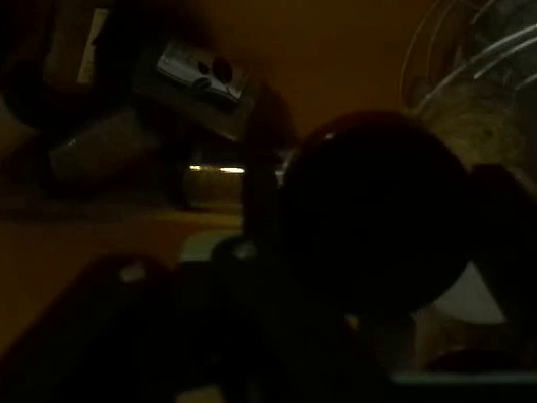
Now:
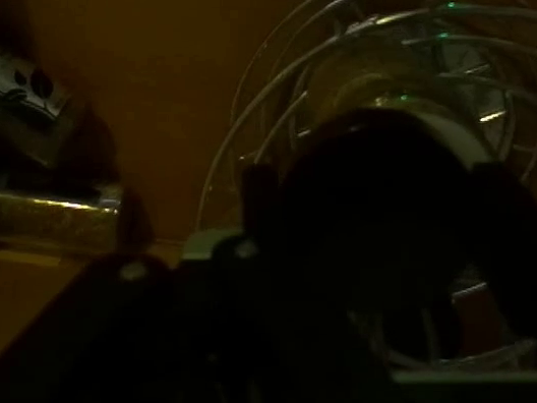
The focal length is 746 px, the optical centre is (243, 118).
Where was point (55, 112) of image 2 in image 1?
[237, 94]
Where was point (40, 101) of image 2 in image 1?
[223, 86]
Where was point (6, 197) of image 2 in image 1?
[202, 169]
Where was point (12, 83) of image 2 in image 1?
[197, 73]
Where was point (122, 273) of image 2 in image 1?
on the gripper
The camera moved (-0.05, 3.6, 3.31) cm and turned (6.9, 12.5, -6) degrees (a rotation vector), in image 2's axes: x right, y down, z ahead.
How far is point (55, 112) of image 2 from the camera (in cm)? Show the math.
Match in image 1: (237, 94)
Lens distortion: small
Without the rotation = (237, 94) rotated by (-6.9, -12.5, 6) degrees = (69, 176)
Shift in y = 176 - 112 = 64 px
Pixels from centre = 176 - 118 = 58 px
Depth = (focal length * move down - pixels from centre * move ahead) / shift = (746 * 3.6 - 58 * 3.31) / 64 = (2685.6 - 191.98) / 64 = 2493.62 / 64 = 39.0 cm
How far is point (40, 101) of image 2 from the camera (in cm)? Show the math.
Match in image 1: (223, 86)
Lens distortion: small
Without the rotation = (223, 86) rotated by (-6.9, -12.5, 6) degrees = (55, 166)
Shift in y = 166 - 101 = 65 px
Pixels from centre = 166 - 118 = 48 px
Depth = (focal length * move down - pixels from centre * move ahead) / shift = (746 * 3.6 - 48 * 3.31) / 65 = (2685.6 - 158.88) / 65 = 2526.72 / 65 = 38.9 cm
